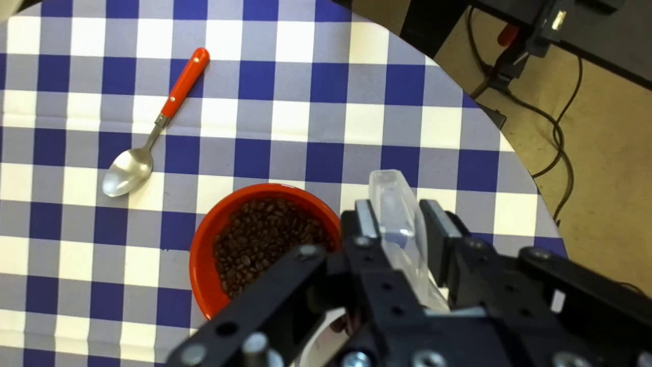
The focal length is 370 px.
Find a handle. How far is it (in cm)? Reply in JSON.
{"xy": [200, 59], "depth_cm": 42.5}
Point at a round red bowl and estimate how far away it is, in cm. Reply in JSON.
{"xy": [211, 298], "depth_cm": 38.2}
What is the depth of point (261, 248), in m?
0.402
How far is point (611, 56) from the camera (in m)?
0.371
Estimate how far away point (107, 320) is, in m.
0.449
